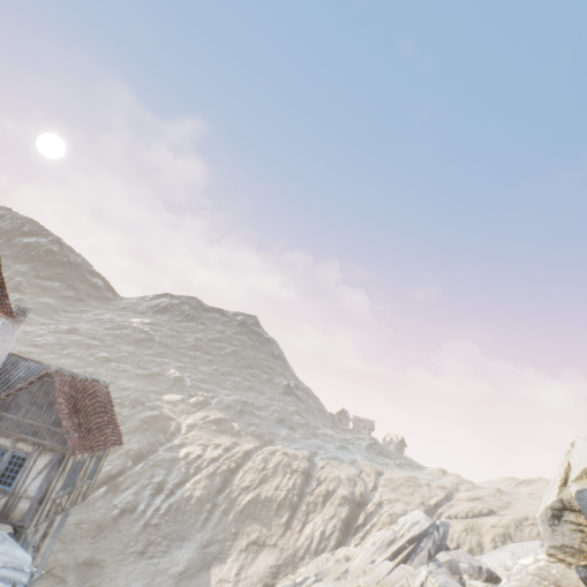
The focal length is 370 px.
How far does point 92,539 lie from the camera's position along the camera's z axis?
33853 millimetres

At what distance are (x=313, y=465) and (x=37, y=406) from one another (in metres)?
47.7

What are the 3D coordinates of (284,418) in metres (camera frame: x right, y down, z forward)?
(-1.55, 26.77, 78.99)

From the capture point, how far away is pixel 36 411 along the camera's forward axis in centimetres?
1682

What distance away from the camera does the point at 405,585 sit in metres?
26.6

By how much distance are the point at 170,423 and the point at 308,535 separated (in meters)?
27.6

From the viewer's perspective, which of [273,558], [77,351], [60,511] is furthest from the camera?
[77,351]

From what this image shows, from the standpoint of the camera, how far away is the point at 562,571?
22.2 meters

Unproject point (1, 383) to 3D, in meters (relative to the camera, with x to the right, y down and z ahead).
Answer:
(-13.72, 4.32, 18.56)

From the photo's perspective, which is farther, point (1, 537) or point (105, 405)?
point (105, 405)

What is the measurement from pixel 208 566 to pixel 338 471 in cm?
2537

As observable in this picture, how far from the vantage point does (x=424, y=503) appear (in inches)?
1929

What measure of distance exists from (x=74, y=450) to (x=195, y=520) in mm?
28914

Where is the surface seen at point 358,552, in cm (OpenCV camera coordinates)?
(648, 2546, 3573)

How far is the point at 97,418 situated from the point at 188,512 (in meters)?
25.7

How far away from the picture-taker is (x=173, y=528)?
37.7 meters

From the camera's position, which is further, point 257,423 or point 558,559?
point 257,423

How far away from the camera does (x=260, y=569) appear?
115ft

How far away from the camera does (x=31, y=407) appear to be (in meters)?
16.8

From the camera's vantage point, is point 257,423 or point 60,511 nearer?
point 60,511

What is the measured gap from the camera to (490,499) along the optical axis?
51487mm

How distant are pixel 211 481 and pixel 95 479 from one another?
89.4 feet

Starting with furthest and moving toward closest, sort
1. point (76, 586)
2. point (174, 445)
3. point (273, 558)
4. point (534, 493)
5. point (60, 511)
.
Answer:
point (534, 493)
point (174, 445)
point (273, 558)
point (76, 586)
point (60, 511)
